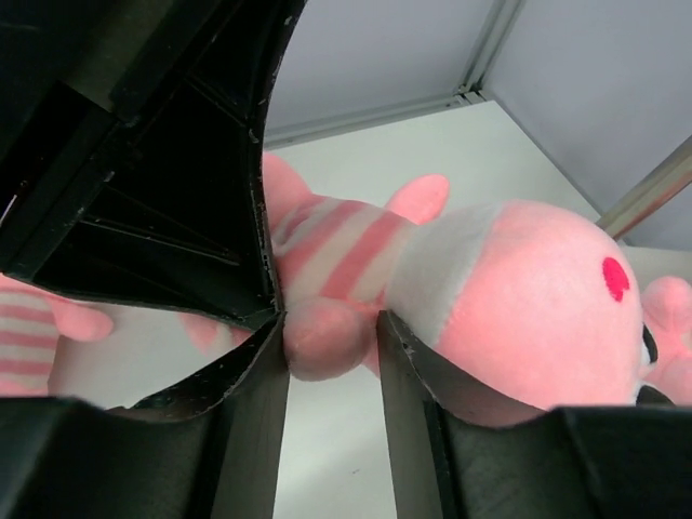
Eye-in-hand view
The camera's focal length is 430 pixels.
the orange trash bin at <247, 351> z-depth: orange trash bin not found
the surface at <260, 366> depth value: 9.6 cm
range the surface at <410, 486> to the surface at <278, 56>: 9.1 cm
toy (x, y): <519, 293>
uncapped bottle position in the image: uncapped bottle not visible
